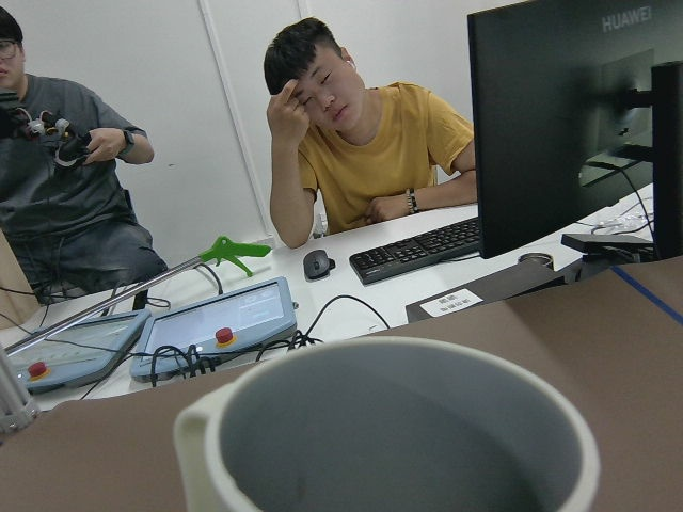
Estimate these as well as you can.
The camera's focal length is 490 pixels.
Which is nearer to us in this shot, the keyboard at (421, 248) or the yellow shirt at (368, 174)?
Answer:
The nearer to the camera, of the keyboard at (421, 248) and the yellow shirt at (368, 174), is the keyboard.
